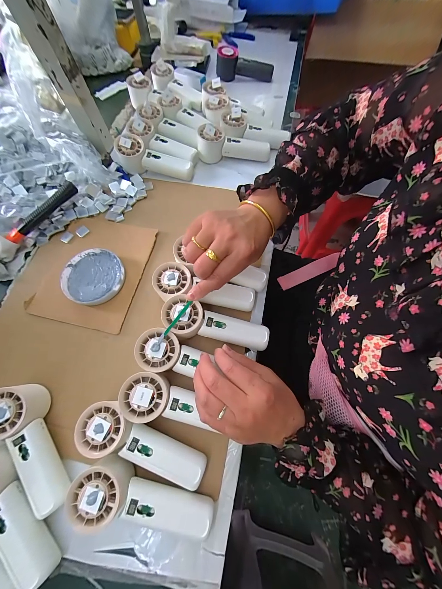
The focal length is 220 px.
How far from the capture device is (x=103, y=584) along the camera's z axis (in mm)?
246

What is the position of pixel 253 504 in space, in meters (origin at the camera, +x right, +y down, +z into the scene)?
(0.126, 0.809, 0.844)

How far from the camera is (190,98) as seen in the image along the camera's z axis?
1.822 feet

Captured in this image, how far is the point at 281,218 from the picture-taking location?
0.294 metres

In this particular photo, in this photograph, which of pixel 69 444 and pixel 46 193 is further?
pixel 46 193

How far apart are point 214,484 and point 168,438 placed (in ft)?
0.266

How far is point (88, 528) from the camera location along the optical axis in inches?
8.96

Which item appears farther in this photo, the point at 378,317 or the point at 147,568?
the point at 147,568

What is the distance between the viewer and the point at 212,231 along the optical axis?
246 millimetres

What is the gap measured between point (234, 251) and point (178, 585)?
380 mm

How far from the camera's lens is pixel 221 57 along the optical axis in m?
0.586

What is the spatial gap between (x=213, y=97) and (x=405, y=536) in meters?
0.784

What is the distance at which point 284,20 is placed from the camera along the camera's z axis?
694 mm

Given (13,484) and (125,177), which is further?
(125,177)

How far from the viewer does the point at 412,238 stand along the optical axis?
195 mm

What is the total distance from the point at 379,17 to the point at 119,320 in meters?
1.182

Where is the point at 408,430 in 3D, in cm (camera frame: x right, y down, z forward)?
(14.1, 10.2, 16.4)

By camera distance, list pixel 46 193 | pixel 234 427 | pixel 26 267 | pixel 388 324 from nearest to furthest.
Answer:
pixel 388 324 → pixel 234 427 → pixel 26 267 → pixel 46 193

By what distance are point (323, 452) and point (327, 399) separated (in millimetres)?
84

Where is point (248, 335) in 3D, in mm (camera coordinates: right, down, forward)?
(40, 60, 318)

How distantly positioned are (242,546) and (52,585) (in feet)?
2.192

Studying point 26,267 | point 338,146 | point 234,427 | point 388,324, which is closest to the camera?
point 388,324

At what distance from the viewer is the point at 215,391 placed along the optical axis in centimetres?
24.2
